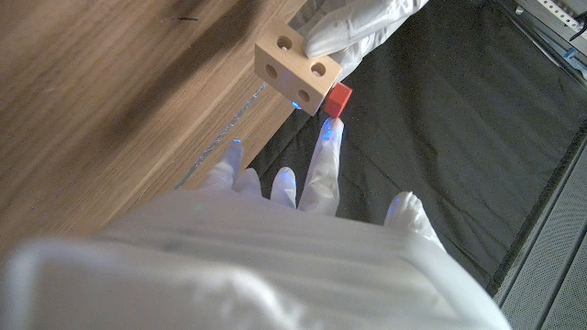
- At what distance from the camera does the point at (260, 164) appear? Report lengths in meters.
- 0.627 meters.
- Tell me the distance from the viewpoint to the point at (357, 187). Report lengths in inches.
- 25.3 inches.
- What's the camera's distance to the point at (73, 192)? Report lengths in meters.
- 0.201 meters.
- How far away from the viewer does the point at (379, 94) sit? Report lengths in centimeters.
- 68.5 centimeters.
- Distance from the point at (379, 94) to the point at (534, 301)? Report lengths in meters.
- 1.435 meters.
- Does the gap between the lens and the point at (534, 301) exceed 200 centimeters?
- No.
